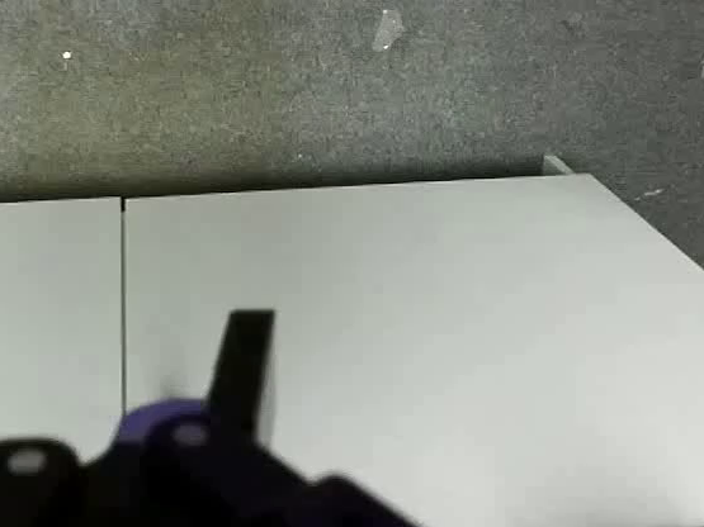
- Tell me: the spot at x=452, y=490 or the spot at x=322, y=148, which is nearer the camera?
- The spot at x=452, y=490, I think.
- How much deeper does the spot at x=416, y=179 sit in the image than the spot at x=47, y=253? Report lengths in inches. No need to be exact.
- It's 13 inches deeper.
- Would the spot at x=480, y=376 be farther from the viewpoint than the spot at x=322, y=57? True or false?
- False
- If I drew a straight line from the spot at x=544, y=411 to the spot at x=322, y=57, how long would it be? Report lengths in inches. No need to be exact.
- They're about 24 inches apart.
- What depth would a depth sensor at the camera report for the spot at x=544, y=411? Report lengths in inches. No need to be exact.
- Estimated at 31 inches.
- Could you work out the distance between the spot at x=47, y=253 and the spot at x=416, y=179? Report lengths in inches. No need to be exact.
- 22 inches or so.
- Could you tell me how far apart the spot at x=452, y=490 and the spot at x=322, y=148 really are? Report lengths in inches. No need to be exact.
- About 27 inches apart.
